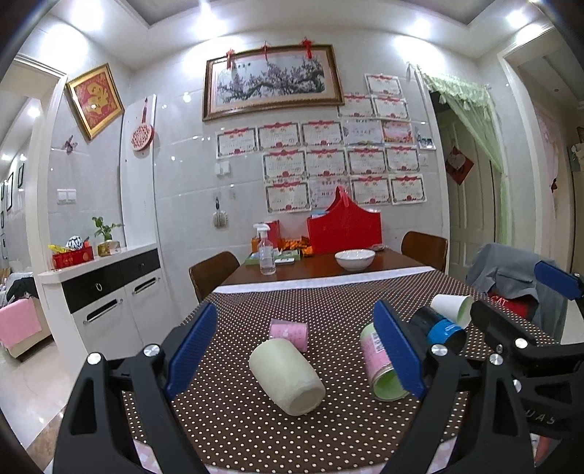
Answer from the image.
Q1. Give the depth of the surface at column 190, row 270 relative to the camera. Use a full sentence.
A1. The estimated depth of the surface at column 190, row 270 from the camera is 2.8ft.

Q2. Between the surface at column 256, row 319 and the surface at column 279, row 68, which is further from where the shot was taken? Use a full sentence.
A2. Measured from the camera, the farther of the surface at column 279, row 68 and the surface at column 256, row 319 is the surface at column 279, row 68.

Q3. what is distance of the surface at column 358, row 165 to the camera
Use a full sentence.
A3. From the lens, the surface at column 358, row 165 is about 4.4ft away.

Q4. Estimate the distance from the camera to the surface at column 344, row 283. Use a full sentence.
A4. The z-distance from the camera to the surface at column 344, row 283 is 2.4ft.

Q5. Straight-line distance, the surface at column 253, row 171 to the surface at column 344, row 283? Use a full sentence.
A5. The distance from the surface at column 253, row 171 to the surface at column 344, row 283 is 3.2ft.

